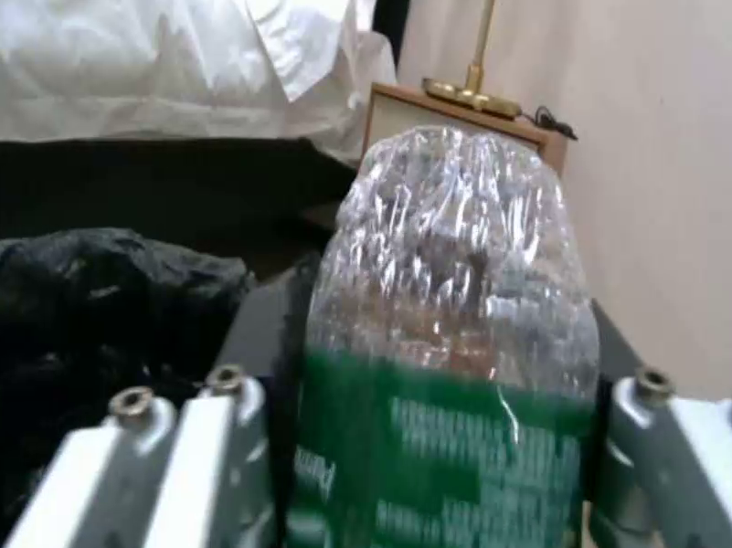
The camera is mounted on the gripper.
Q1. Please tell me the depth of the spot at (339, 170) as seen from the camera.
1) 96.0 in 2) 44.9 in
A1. 2

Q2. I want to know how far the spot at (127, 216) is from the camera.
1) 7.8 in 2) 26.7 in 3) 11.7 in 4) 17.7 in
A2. 2

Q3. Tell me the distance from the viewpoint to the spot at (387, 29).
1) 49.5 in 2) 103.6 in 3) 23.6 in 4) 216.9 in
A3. 1

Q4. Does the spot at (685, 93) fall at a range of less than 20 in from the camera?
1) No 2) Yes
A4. 1

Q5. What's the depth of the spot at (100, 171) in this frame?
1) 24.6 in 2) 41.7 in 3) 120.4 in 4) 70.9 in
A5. 1

